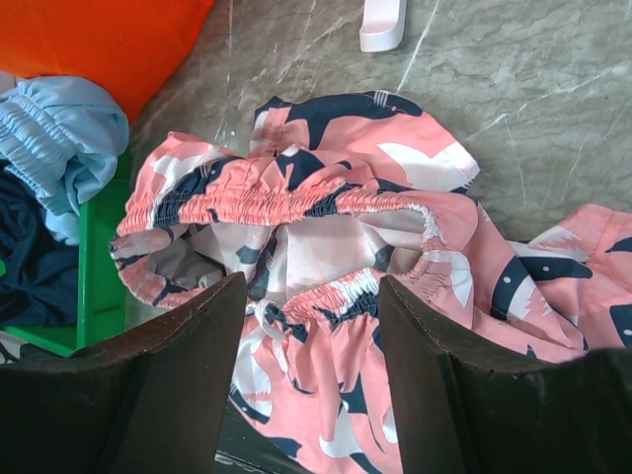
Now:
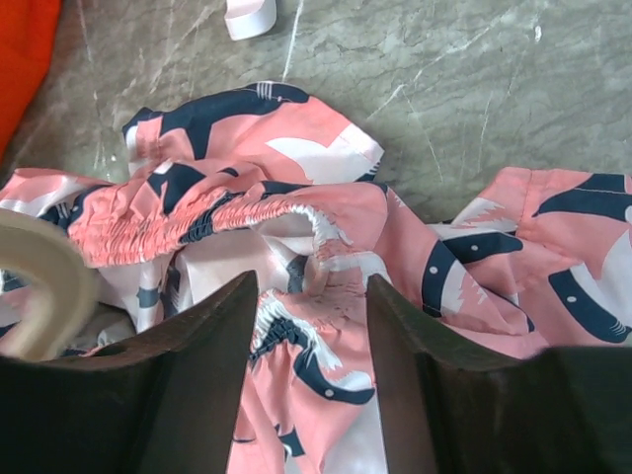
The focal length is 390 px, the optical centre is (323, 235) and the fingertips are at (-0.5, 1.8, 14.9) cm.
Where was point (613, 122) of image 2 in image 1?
out of view
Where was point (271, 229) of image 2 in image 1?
[368, 219]
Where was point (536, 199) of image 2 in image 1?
[612, 237]
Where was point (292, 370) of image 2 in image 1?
[370, 338]
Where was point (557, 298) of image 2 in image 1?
[614, 328]
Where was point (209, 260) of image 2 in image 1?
[308, 234]
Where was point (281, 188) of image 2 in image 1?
[392, 187]
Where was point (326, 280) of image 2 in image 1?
[425, 268]
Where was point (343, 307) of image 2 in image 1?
[429, 292]
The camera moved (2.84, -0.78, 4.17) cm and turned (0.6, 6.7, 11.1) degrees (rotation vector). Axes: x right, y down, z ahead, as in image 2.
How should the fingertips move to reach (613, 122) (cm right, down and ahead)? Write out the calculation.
Match in image 1: out of view, so can't triangulate
Depth by eye: about 22.4 cm
Right of the camera: about 16.9 cm
Down from the camera: about -6.6 cm
From the fingertips = (right, down, depth) - fingertips = (16.9, -6.6, 22.4) - (-0.5, 1.8, 14.9) = (17.4, -8.4, 7.5) cm
Between the fingers? no
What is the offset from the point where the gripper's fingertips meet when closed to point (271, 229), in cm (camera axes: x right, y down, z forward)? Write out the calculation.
Match in image 1: (368, 219)
Lens distortion: small
With the camera's turn undone = (368, 219) rotated by (-0.6, -6.7, -11.1) degrees = (319, 219)
Shift in x = 319 - 271 = 48 px
Pixels from centre = 319 - 323 = -4 px
Depth = (focal length * move right - pixels from centre * move ahead) / shift = (390 * 2.84 - (-4) * 4.17) / 48 = (1107.6 - (-16.68)) / 48 = 1124.28 / 48 = 23.4 cm
Right of the camera = (x - centre x) * depth / focal length = (271 - 323) * 23.4 / 390 = -3.1 cm
Down from the camera = (y - centre y) * depth / focal length = (229 - 235) * 23.4 / 390 = -0.4 cm
From the fingertips = (right, down, depth) - fingertips = (-3.1, -0.4, 23.4) - (-0.5, 1.8, 14.9) = (-2.6, -2.2, 8.5) cm
Between the fingers? no
